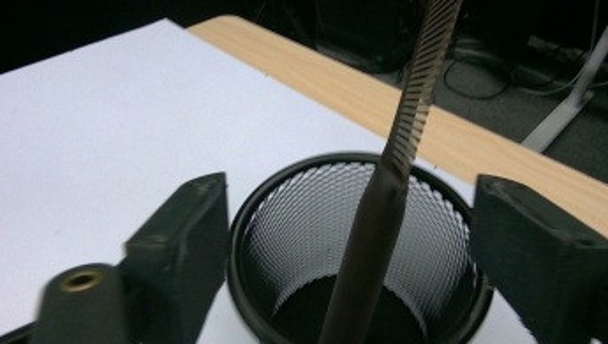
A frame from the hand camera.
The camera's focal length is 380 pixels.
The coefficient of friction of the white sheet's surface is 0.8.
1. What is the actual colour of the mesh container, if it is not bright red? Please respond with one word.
Black
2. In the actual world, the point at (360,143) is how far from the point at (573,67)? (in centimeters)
171.1
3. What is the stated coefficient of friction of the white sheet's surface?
0.8
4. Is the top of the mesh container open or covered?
Open
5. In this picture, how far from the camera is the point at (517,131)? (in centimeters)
133.1
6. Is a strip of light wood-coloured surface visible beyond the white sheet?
Yes, it is
